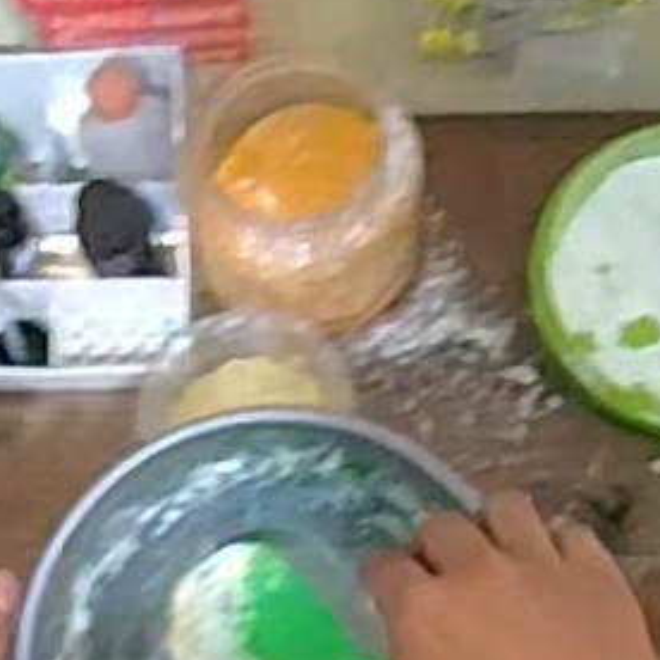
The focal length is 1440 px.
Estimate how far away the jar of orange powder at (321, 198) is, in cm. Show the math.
Edges: (321, 69), (321, 331)
Actual span ≈ 13.0 cm
Apparent span = 331 - 69 = 262 px
Distance from the camera = focal length * actual span / apparent span = 1440 * 13.0 / 262 = 71.5 cm
